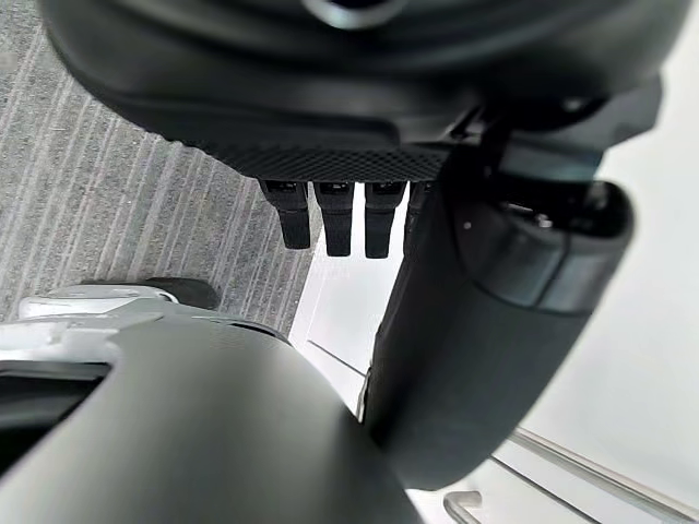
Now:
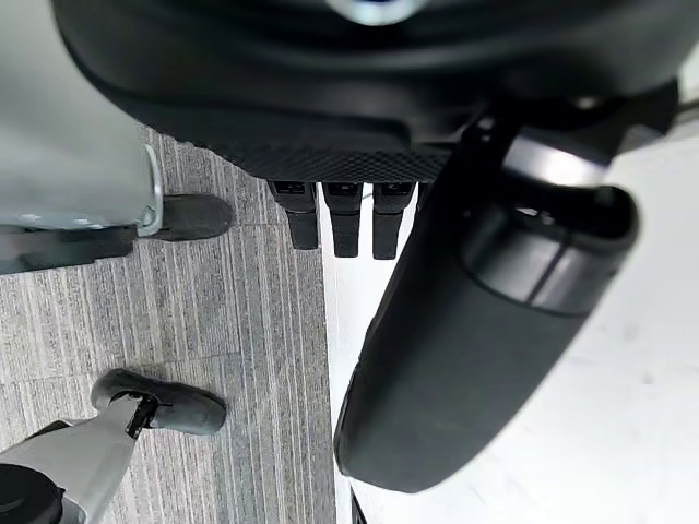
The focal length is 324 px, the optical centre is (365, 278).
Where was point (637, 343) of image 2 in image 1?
out of view
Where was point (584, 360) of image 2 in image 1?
out of view
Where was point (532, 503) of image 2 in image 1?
out of view
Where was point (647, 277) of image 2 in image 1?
out of view
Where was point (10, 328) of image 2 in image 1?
out of view
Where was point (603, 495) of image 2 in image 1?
out of view
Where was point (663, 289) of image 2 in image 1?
out of view
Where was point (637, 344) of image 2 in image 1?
out of view
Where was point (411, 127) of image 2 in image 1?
on the gripper
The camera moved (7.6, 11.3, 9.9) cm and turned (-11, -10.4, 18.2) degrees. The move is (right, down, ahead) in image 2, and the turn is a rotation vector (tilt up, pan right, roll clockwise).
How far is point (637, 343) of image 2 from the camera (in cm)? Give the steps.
In image 1: out of view, so can't triangulate
Depth ≈ 10.8 cm
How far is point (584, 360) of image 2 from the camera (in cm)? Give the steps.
In image 1: out of view, so can't triangulate
Depth ≈ 12.6 cm
